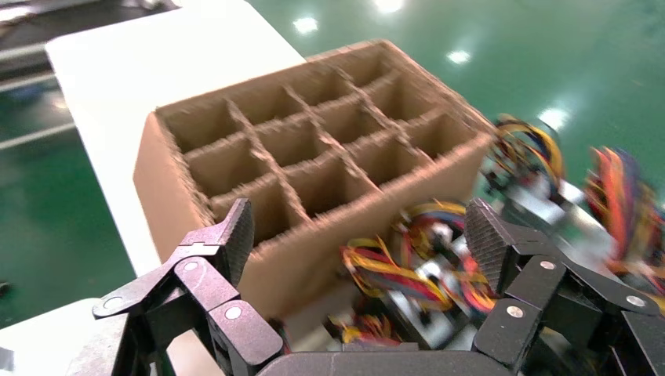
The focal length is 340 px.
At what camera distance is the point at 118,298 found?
90 millimetres

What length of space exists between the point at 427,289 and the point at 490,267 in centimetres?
18.5

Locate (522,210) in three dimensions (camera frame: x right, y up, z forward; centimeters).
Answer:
(23.1, -2.3, 41.8)

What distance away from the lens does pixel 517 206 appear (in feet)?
1.383

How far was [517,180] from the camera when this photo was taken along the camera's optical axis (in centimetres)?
42.7

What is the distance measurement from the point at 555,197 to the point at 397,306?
0.804 feet

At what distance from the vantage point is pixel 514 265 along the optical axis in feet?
0.366

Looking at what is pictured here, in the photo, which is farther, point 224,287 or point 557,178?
point 557,178

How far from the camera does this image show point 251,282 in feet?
0.936

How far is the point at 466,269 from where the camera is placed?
321mm

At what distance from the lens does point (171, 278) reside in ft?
0.334

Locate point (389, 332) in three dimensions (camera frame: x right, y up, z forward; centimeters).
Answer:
(5.2, -13.4, 32.3)

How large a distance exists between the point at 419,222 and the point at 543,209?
6.71 inches

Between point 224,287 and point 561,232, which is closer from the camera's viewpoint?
point 224,287

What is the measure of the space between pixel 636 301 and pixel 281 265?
24.5cm

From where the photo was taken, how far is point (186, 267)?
10.1 cm

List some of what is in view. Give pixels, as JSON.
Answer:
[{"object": "power supply", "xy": [427, 286]}, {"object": "cardboard box", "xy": [314, 259]}]
